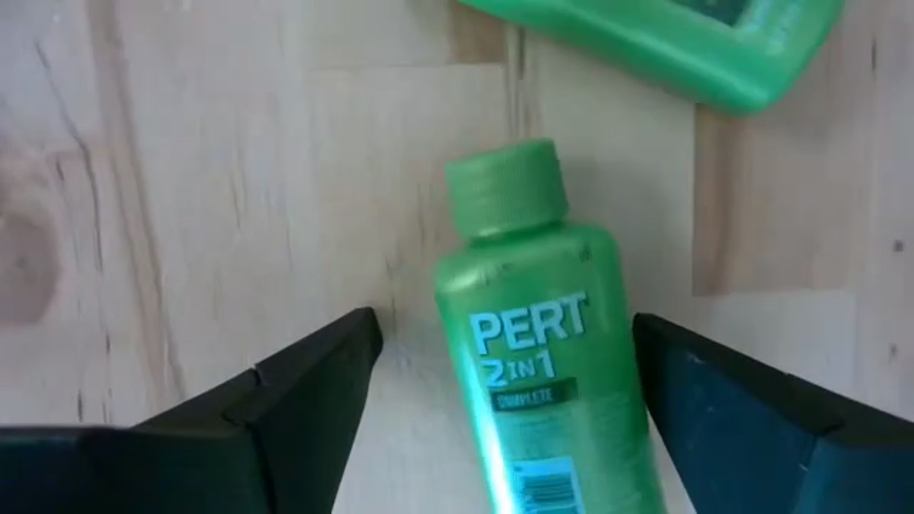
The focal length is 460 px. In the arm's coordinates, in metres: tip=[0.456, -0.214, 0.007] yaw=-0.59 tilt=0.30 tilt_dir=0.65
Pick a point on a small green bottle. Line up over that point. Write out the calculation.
Small green bottle: at (550, 373)
Going straight down, the gripper lands at: (502, 341)
Gap right in the image ≈ 0.002 m
Gap up in the image ≈ 0.002 m
Image right, in the arm's axes = (cos(yaw), sin(yaw)) = (cos(-0.59), sin(-0.59)) = (0.831, -0.556)
Image up, in the arm's axes = (-sin(yaw), cos(yaw)) = (0.556, 0.831)
Move = gap right × image right + gap up × image up = 0.002 × (0.831, -0.556) + 0.002 × (0.556, 0.831) = (0.003, 0.001) m
New position = tip + move = (0.456, -0.214) + (0.003, 0.001) = (0.459, -0.213) m
Length of the move = √(0.003² + 0.001²) = 0.003 m
Already lined up (within 0.02 m)? 0.003 < 0.02, so yes
